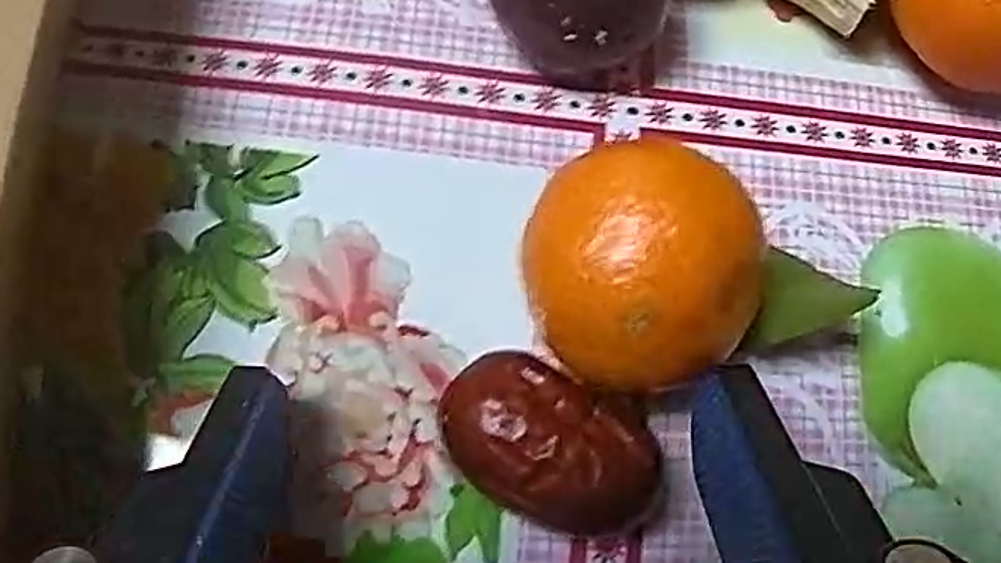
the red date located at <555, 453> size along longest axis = 3 cm
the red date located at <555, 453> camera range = 11 cm
